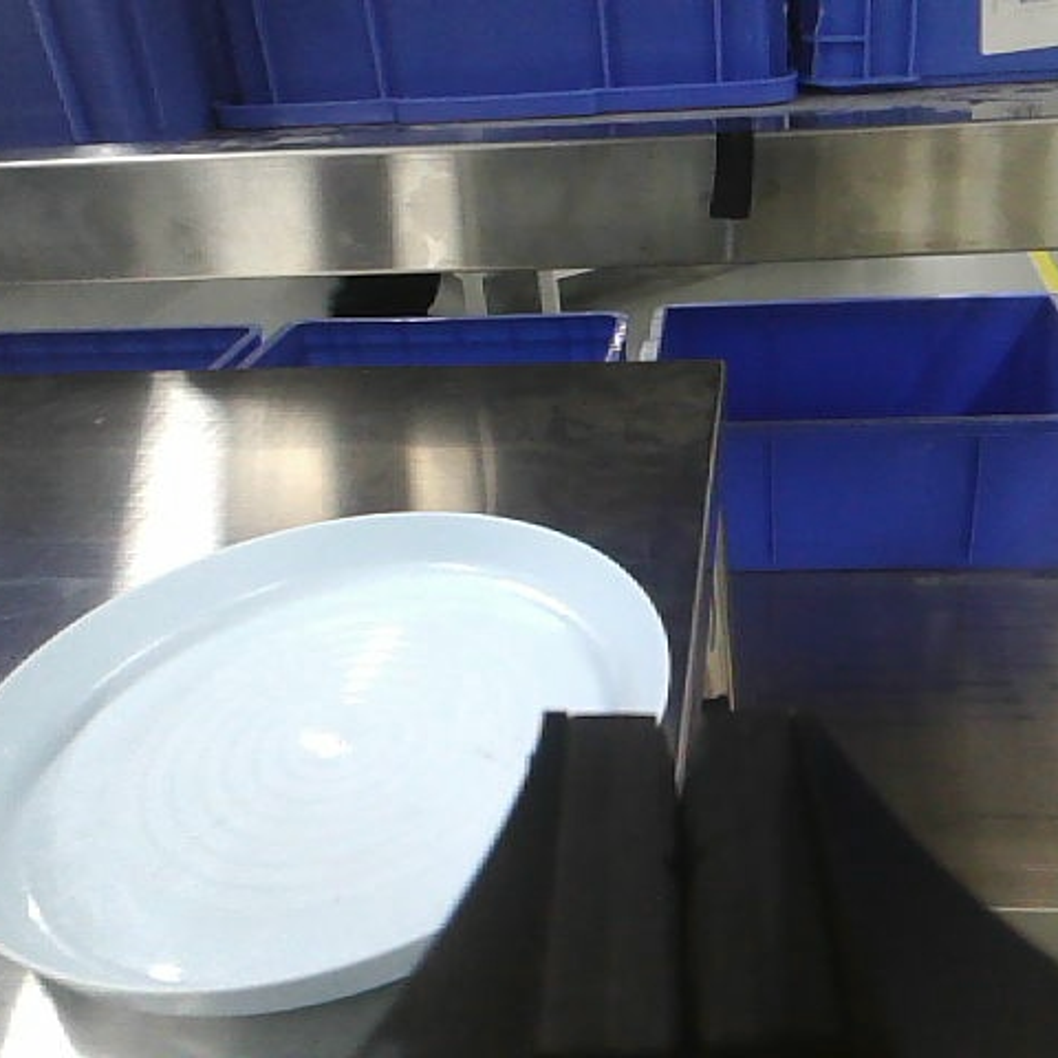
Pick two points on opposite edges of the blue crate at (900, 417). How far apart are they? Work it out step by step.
Physical span ≈ 29.5 cm
Edges: (900, 301), (902, 568)
Span in pixels = √((902 − 900)² + (568 − 301)²) = 267 px
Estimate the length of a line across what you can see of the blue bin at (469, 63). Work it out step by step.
Physical span ≈ 33.5 cm
Edges: (236, 63), (790, 63)
Span in pixels = 790 − 236 = 554 px
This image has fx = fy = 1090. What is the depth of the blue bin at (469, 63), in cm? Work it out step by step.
Depth = focal length × physical span ÷ span in pixels = 1090 × 33.5 ÷ 554 = 65.9 cm
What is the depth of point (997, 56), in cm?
65.8
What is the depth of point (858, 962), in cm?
7.6
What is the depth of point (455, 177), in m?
0.507
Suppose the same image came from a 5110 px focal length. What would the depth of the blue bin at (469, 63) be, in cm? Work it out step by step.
Depth = focal length × physical span ÷ span in pixels = 5110 × 33.5 ÷ 554 = 309.0 cm
